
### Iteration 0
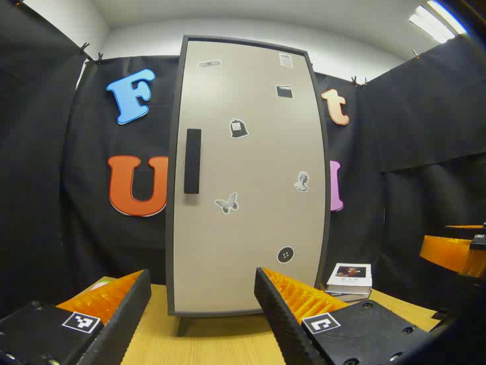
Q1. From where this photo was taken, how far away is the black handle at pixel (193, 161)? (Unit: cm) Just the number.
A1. 41.2

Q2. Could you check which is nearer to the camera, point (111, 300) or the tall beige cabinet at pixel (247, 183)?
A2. point (111, 300)

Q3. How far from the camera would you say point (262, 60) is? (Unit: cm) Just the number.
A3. 47.9

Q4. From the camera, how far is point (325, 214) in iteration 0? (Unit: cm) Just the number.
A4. 47.7

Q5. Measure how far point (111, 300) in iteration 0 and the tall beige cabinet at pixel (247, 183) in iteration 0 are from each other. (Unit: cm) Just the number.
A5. 37.5


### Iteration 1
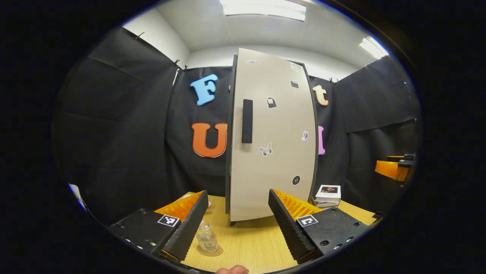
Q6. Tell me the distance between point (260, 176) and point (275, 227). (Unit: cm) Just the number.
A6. 36.4

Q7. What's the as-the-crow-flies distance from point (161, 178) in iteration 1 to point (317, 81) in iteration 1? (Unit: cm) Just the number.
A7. 178.7

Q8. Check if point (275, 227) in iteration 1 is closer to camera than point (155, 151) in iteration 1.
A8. Yep

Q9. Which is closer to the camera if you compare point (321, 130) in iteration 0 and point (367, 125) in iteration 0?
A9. point (321, 130) in iteration 0

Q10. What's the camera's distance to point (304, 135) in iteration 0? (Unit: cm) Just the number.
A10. 48.1

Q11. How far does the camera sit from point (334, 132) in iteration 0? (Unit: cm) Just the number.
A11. 108.0

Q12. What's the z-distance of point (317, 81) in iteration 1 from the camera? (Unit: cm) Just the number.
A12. 96.8

